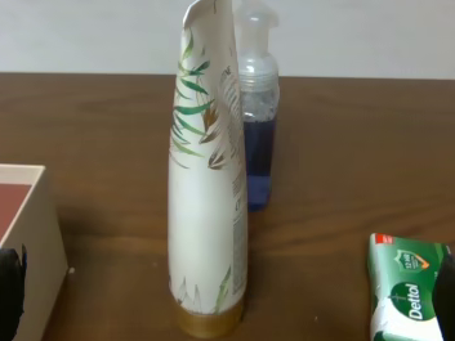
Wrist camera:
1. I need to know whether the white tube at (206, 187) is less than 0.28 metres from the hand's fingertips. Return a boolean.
True
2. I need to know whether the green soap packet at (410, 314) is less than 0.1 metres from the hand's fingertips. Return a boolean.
False
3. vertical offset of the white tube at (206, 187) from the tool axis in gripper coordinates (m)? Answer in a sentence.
The TCP, moving up or down in the gripper frame to center on the white tube at (206, 187), needs to go 0.039 metres down.
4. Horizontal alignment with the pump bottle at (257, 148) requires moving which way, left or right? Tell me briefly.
Easy: right.
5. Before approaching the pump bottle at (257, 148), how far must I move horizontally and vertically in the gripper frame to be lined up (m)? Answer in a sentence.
To center the pump bottle at (257, 148) on the tool axis, the gripper moves 0.023 metres to the right and 0.079 metres down.
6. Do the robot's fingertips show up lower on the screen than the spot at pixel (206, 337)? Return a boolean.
False.
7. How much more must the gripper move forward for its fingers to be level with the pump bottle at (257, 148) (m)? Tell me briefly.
The pump bottle at (257, 148): 0.228 metres.
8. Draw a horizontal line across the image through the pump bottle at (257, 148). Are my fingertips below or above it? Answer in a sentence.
The fingertips appear below the pump bottle at (257, 148) in the image.
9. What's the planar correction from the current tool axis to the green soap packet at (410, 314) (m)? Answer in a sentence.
It's 0.110 metres to the right and 0.133 metres down.
